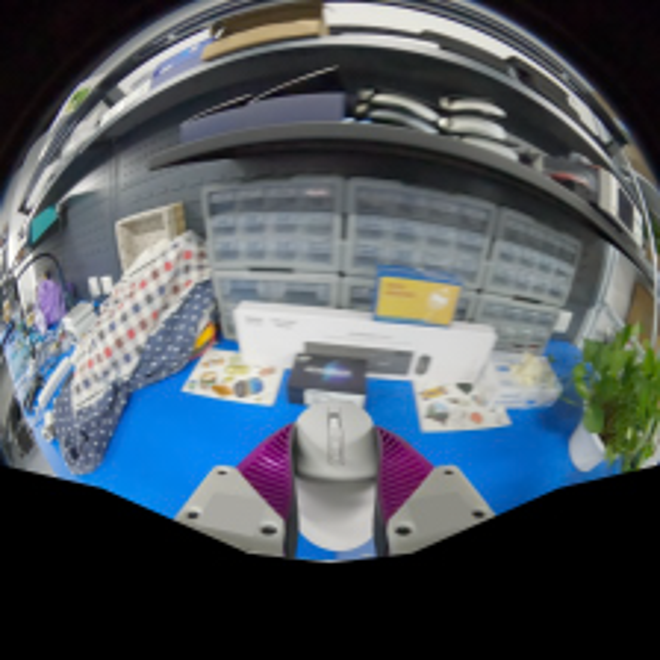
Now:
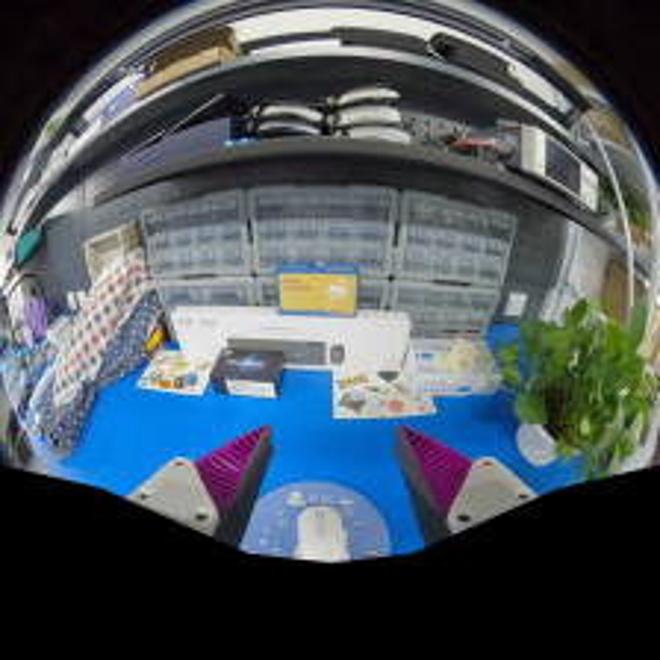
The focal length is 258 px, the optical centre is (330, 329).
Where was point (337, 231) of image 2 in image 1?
[437, 238]
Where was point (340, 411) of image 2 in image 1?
[427, 423]
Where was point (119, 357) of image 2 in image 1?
[161, 356]
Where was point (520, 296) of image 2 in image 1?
[566, 313]
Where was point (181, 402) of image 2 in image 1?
[242, 411]
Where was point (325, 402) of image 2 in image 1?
[410, 414]
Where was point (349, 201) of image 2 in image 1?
[453, 209]
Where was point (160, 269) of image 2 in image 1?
[221, 257]
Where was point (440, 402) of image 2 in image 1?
[512, 414]
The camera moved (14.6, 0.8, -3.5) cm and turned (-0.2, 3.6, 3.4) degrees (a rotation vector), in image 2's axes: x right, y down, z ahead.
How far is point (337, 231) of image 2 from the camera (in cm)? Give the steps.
In image 1: (437, 238)
Lens distortion: too large to triangulate
Depth ≈ 47.0 cm
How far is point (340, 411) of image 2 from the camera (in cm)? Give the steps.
In image 1: (427, 423)
Lens distortion: too large to triangulate
Depth ≈ 48.1 cm
